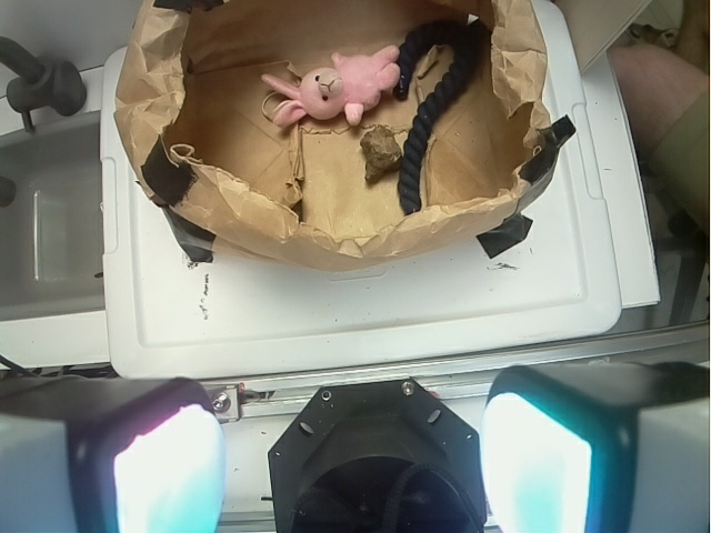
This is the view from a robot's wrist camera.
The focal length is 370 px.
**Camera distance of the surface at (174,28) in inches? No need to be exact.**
Around 8 in.

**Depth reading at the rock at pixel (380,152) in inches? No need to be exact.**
About 11 in.

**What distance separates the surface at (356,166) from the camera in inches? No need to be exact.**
12 in.

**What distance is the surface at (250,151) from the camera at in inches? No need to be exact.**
Close to 12 in.

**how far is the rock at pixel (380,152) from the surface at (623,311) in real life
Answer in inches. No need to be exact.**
I get 9 in.

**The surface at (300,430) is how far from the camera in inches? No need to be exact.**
10 in from the camera.

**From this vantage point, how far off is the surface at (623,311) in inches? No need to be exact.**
It's roughly 11 in from the lens.

